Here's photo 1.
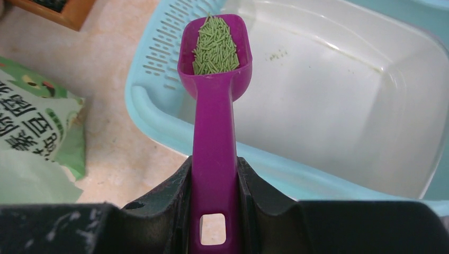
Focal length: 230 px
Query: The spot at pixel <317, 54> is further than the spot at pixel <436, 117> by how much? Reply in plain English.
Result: Relative to the spot at pixel <436, 117>, the spot at pixel <317, 54> is further back by 99 mm.
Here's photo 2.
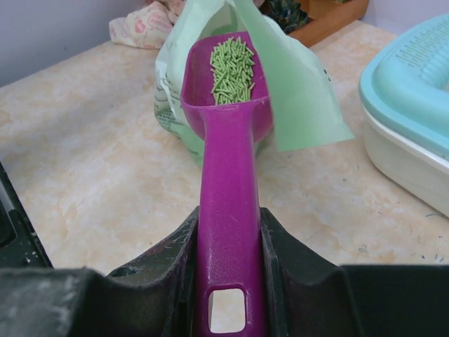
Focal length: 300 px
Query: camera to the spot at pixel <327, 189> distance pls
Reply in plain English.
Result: In this image, the depth of the spot at pixel <327, 189> is roughly 377 mm.
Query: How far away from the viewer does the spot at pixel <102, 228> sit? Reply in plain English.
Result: The camera sees the spot at pixel <102, 228> at a depth of 379 mm.
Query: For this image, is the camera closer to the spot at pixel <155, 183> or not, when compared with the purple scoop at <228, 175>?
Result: No.
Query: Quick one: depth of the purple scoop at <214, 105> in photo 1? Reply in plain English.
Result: Seen from the camera, the purple scoop at <214, 105> in photo 1 lies at a depth of 134 mm.
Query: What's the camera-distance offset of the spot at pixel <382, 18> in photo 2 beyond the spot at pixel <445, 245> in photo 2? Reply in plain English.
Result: Seen from the camera, the spot at pixel <382, 18> in photo 2 lies further off than the spot at pixel <445, 245> in photo 2 by about 302 mm.
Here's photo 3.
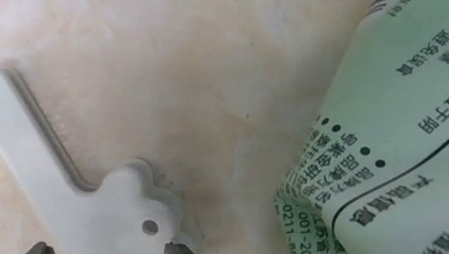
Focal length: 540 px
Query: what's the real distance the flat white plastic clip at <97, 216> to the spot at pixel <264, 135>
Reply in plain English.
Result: Between the flat white plastic clip at <97, 216> and the spot at pixel <264, 135>, the distance is 68 mm.
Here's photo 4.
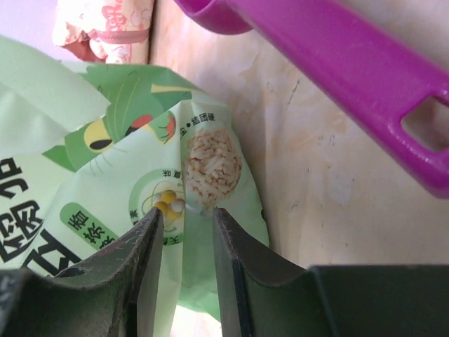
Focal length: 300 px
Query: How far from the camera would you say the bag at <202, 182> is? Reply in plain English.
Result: Seen from the camera, the bag at <202, 182> lies at a depth of 160 mm.
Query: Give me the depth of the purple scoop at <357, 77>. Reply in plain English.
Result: The estimated depth of the purple scoop at <357, 77> from the camera is 89 mm.
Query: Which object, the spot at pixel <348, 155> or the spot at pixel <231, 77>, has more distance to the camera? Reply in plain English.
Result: Of the two, the spot at pixel <348, 155> and the spot at pixel <231, 77>, the farther is the spot at pixel <231, 77>.
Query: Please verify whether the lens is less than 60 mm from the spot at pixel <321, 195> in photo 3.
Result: No.
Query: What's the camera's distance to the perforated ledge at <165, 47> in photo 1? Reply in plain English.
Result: The perforated ledge at <165, 47> in photo 1 appears at a camera distance of 333 mm.
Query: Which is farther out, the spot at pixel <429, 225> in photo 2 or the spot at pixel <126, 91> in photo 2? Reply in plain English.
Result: When the spot at pixel <429, 225> in photo 2 and the spot at pixel <126, 91> in photo 2 are compared by camera distance, the farther is the spot at pixel <126, 91> in photo 2.
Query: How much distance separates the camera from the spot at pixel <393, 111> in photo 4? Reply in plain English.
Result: The spot at pixel <393, 111> in photo 4 lies at roughly 81 mm from the camera.
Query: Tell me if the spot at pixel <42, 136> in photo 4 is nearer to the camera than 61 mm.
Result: No.
